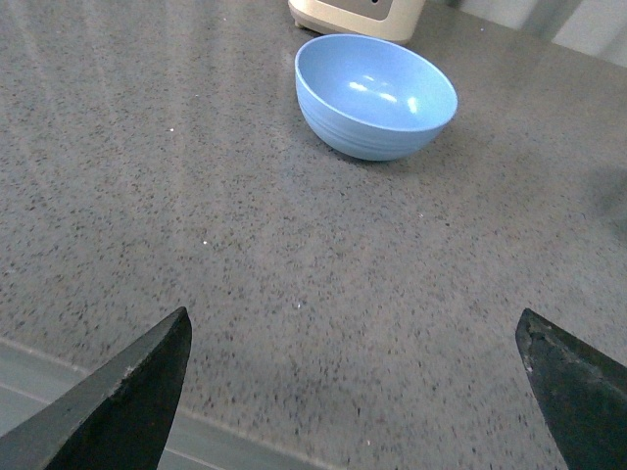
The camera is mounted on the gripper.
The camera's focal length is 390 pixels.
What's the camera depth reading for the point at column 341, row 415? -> approx. 199 mm
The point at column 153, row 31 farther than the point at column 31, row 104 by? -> approx. 100 mm
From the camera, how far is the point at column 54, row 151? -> approx. 272 mm
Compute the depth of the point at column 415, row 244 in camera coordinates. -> approx. 282 mm
